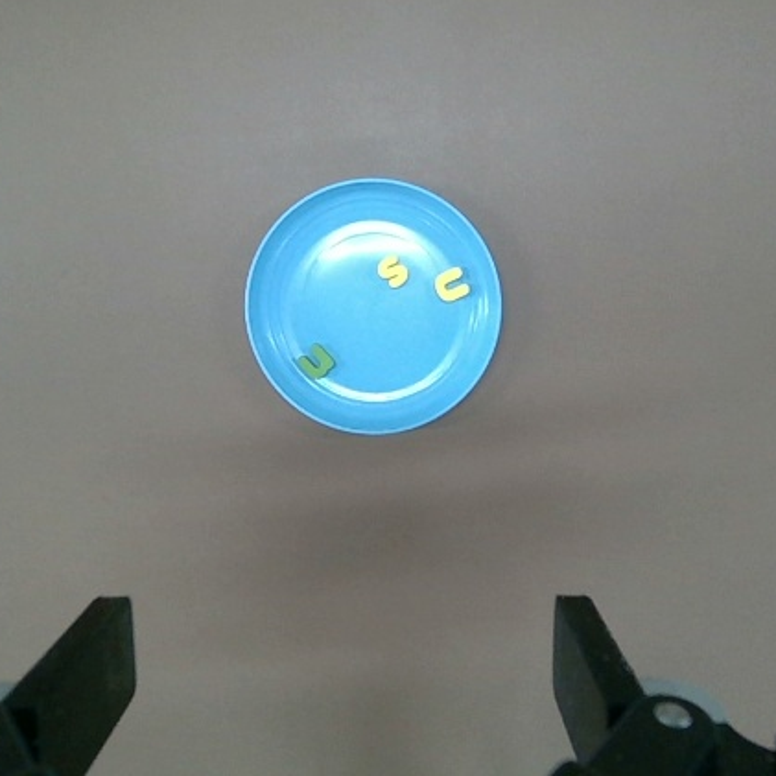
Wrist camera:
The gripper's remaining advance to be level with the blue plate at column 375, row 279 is 41.3 centimeters.
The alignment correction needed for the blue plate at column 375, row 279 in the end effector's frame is 0.3 centimeters left and 7.6 centimeters up.
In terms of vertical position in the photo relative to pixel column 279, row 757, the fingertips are further up.
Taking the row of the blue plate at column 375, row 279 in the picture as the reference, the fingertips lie below it.
